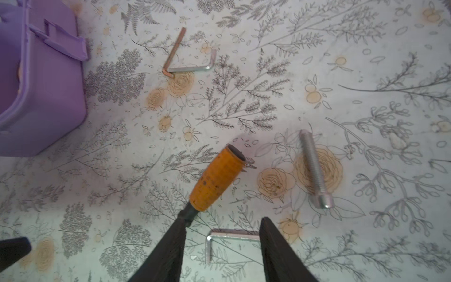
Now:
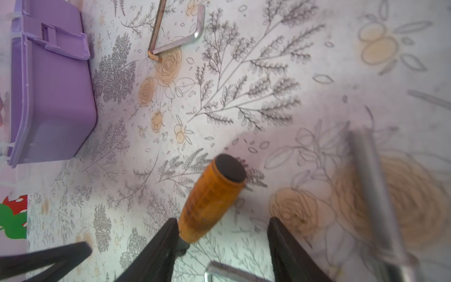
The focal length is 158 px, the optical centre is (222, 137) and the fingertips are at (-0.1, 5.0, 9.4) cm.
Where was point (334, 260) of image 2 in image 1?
[295, 207]
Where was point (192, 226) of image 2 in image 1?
[207, 193]
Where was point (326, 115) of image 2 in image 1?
[290, 126]
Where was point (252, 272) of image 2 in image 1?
[244, 229]
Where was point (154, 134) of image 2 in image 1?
[161, 133]
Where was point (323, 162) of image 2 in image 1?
[289, 151]
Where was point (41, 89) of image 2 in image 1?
[38, 79]
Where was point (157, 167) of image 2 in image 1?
[161, 160]
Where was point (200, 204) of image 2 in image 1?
[217, 175]
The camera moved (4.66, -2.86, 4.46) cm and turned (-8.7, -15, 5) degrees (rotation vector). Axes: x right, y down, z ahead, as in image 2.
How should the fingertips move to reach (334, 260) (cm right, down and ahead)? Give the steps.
Same point in image 1: (295, 207)
Lens distortion: small
Without the rotation = (295, 207) rotated by (8.7, 15, -5) degrees = (353, 180)
Parallax in y = 180 - 260 = -80 px
Pixels from centre = 180 - 137 = 43 px
Depth = (focal length · move down - pixels from centre · move ahead) / parallax = (158 · (-2.86) - 43 · 4.46) / (-80) = (-451.88 - 191.78) / (-80) = -643.66 / (-80) = 8.0 cm
Right of the camera ≈ 5.7 cm
Down from the camera ≈ 5.9 cm
Offset = (right, down, depth) - fingertips = (5.7, 5.9, 8.0) - (-0.1, 5.0, 9.4) = (5.8, 0.9, -1.4) cm
Would closing now pinch that exact spot? no
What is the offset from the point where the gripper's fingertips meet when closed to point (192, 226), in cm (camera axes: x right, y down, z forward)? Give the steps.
Same point in image 1: (207, 193)
Lens distortion: small
Without the rotation = (207, 193) rotated by (8.7, 15, -5) degrees = (252, 167)
Parallax in x = 252 - 192 = 60 px
Pixels from centre = 252 - 222 = 30 px
Depth = (focal length · move right - pixels from centre · move ahead) / parallax = (158 · 4.66 - 30 · 4.46) / 60 = (736.28 - 133.8) / 60 = 602.48 / 60 = 10.0 cm
Right of the camera ≈ -1.9 cm
Down from the camera ≈ 5.3 cm
Offset = (right, down, depth) - fingertips = (-1.9, 5.3, 10.0) - (-0.1, 5.0, 9.4) = (-1.8, 0.3, 0.6) cm
Would closing now pinch that exact spot? yes
